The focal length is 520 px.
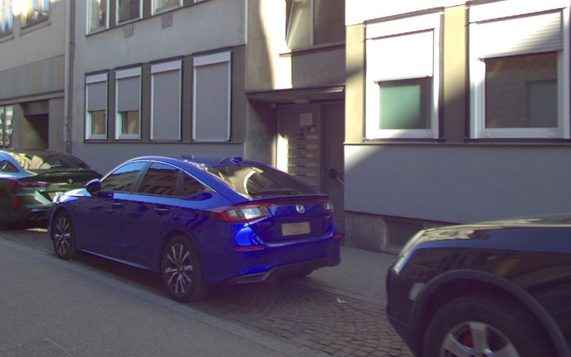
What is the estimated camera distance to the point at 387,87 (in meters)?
7.57

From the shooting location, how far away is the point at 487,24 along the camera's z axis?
600 cm

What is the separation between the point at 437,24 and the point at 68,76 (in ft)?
36.4

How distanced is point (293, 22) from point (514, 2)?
493 centimetres

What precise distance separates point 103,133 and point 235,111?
4956 mm

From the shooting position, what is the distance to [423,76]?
6.71 metres

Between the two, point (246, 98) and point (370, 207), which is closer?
point (370, 207)

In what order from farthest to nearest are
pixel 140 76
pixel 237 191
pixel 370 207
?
pixel 140 76 > pixel 370 207 > pixel 237 191

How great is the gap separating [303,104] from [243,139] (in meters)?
1.22

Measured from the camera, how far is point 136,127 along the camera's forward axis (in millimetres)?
11768

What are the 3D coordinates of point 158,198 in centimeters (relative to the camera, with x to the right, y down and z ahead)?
(-133, 20, 567)

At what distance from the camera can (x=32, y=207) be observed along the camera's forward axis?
913 cm

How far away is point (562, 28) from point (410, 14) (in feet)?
6.46

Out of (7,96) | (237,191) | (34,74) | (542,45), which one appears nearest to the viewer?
(237,191)

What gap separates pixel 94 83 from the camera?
526 inches

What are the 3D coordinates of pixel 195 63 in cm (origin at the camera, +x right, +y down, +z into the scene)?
(-176, -219, 1026)

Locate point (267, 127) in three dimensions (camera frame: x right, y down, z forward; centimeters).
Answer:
(-32, -92, 961)

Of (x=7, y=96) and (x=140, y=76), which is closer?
(x=140, y=76)

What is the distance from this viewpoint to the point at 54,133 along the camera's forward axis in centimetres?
1522

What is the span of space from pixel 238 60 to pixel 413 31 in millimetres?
3645

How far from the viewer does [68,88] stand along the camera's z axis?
14394 millimetres

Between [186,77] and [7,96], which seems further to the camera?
[7,96]

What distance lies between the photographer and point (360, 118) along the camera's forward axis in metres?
7.43
